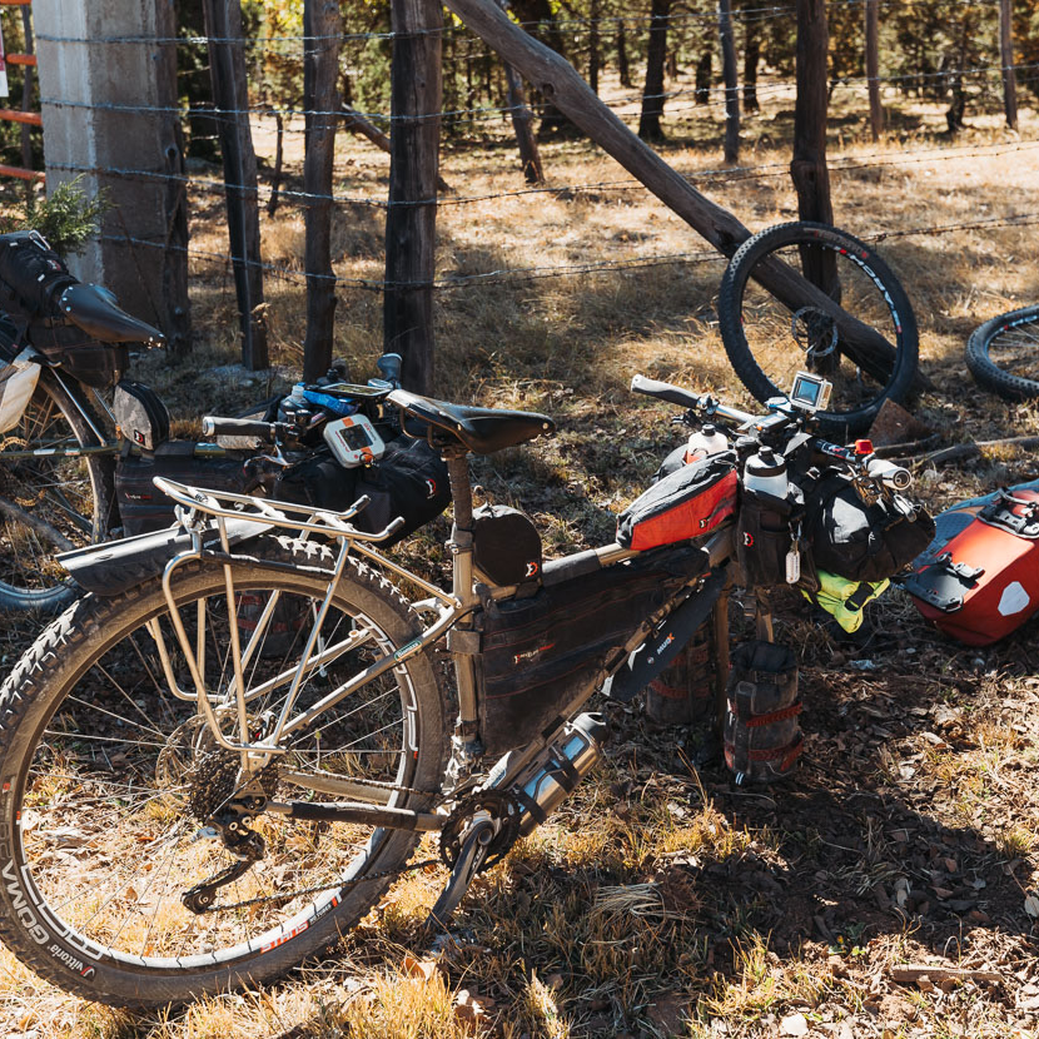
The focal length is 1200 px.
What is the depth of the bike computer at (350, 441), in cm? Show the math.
Edge pixels: (342, 417), (369, 463)
True size ≈ 16.1 cm
Size in the image = √((369 - 342)² + (463 - 417)²) = 53 px
Distance from the camera = focal length · true size / size in the image = 1200 · 16.1 / 53 = 364.5 cm
